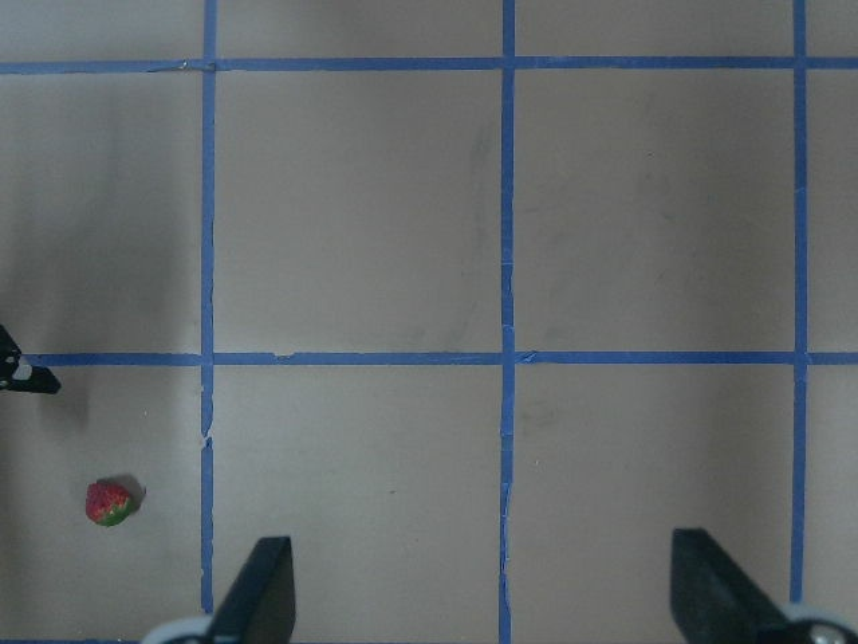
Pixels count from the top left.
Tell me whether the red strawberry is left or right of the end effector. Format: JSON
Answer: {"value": "left"}
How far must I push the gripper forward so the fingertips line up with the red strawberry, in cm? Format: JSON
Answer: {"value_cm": 31.3}
